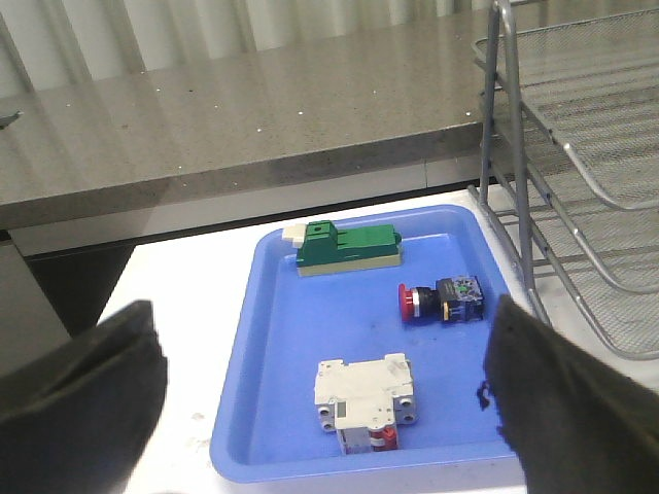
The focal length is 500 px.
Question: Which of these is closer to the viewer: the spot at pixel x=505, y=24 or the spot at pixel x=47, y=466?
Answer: The spot at pixel x=47, y=466

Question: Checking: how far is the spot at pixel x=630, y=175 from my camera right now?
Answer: Approximately 37.3 cm

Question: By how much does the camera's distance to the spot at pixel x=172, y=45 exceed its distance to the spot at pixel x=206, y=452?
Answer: Approximately 77.6 cm

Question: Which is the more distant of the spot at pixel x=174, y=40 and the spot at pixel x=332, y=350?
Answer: The spot at pixel x=174, y=40

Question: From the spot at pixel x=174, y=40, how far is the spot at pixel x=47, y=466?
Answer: Approximately 125.1 cm

